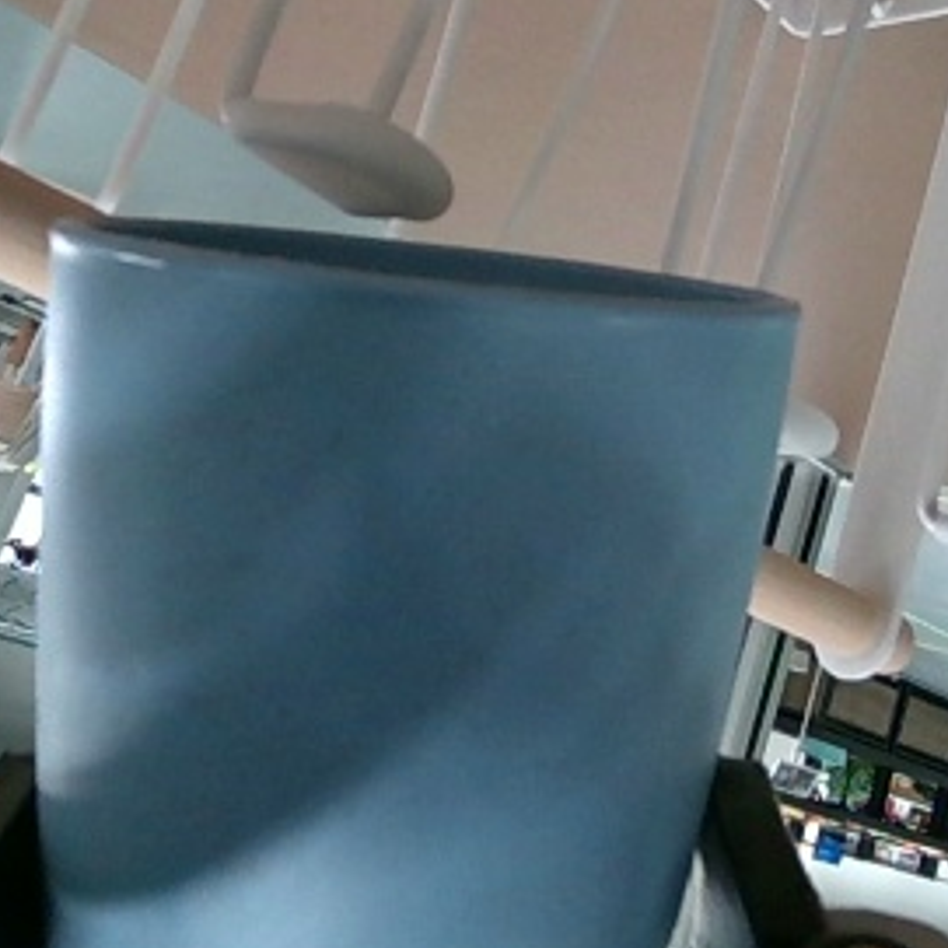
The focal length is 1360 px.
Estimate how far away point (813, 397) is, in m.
0.814
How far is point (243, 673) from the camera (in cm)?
10.6
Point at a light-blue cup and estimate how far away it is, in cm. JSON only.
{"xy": [386, 627], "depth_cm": 10.4}
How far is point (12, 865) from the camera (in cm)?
13.5
